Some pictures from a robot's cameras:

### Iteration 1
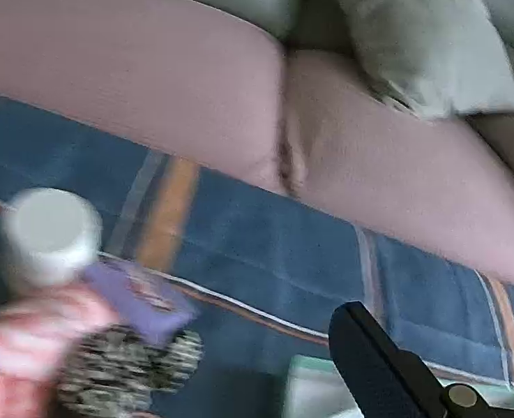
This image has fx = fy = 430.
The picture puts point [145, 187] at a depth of 15.1 inches.
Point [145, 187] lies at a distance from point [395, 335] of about 10.7 inches.

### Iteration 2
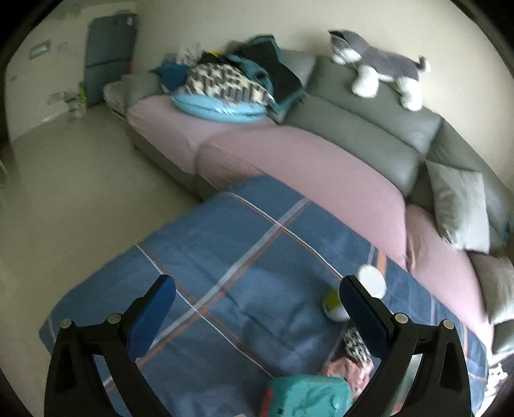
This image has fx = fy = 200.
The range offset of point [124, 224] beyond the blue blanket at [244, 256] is 20.0 inches.

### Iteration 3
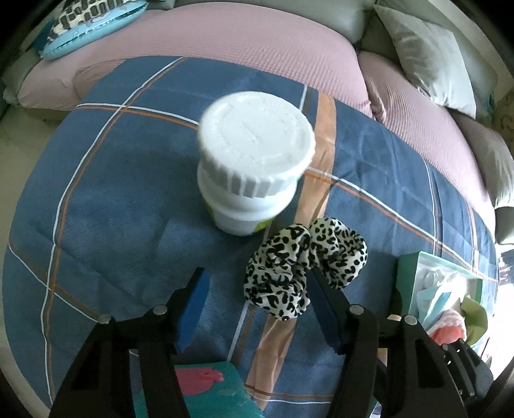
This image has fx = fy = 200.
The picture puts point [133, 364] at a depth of 4.3 inches.
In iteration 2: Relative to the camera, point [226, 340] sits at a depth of 8.5 inches.
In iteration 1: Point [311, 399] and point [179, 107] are 14.6 inches apart.
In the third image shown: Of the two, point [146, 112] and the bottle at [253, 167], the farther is point [146, 112].
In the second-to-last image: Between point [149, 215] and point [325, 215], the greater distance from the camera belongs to point [149, 215].
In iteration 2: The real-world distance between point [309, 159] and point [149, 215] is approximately 30.5 inches.
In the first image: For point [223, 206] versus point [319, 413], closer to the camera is point [319, 413].
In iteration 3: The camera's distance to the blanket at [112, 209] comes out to 5.4 inches.
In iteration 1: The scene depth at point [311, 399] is 11.8 inches.
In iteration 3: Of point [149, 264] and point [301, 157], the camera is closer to point [301, 157].
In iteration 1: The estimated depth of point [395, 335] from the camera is 14.7 inches.
